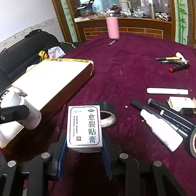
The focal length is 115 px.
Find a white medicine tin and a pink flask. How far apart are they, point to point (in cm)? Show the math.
White medicine tin: at (84, 128), depth ~ 10.8 cm
Pink flask: at (112, 27), depth ~ 53.9 cm
Offset across the image ~ 49.5 cm
Depth offset = 53.9 - 10.8 = 43.1 cm
Straight-line distance = sqrt(offset across the image**2 + depth offset**2) = sqrt(49.5**2 + 43.1**2) = 65.6 cm
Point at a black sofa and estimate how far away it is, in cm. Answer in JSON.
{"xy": [10, 62], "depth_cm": 96.5}
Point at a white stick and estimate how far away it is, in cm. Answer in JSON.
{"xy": [167, 91], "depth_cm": 22.6}
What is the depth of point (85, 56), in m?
0.462
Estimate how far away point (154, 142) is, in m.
0.166
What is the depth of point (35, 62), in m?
1.158
